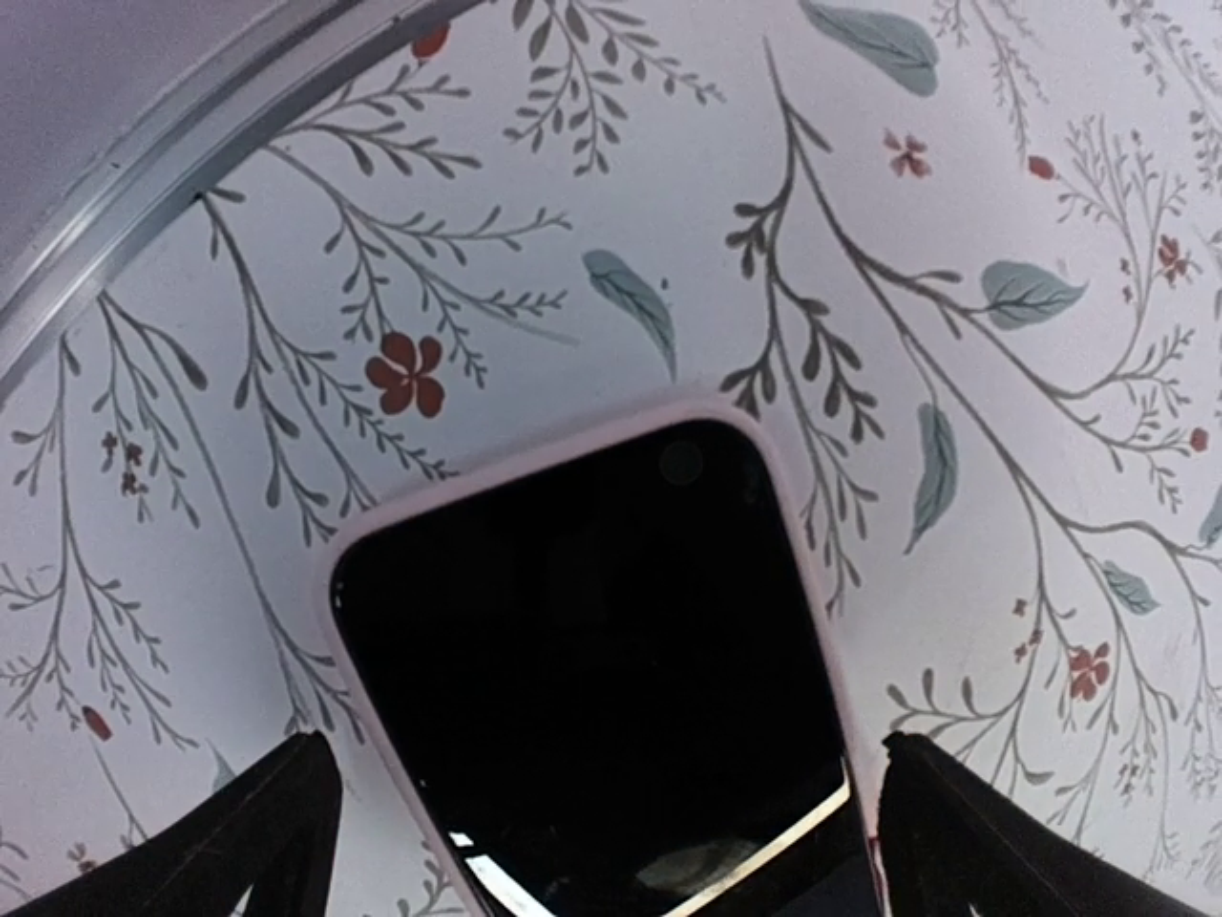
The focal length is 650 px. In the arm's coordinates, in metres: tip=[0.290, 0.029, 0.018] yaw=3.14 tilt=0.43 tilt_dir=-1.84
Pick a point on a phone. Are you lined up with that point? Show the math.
Phone: at (575, 640)
Going straight down, the gripper lands at: (601, 752)
Error right in the picture: about -0.004 m
Error up in the picture: about 0.021 m
Picture right, in the arm's axes = (cos(yaw), sin(yaw)) = (cos(3.14), sin(3.14)) = (-1.000, 0.002)
Picture up, in the arm's axes = (-sin(yaw), cos(yaw)) = (-0.002, -1.000)
Move = error right * picture right + error up * picture up = -0.004 * (-1.000, 0.002) + 0.021 * (-0.002, -1.000) = (0.004, -0.021) m
Target = tip + move = (0.290, 0.029) + (0.004, -0.021) = (0.294, 0.008) m
Distance to move = sqrt(0.004^2 + (-0.021)^2) = 0.021 m
Lined up (within 0.02 m)? 0.021 >= 0.02, so no
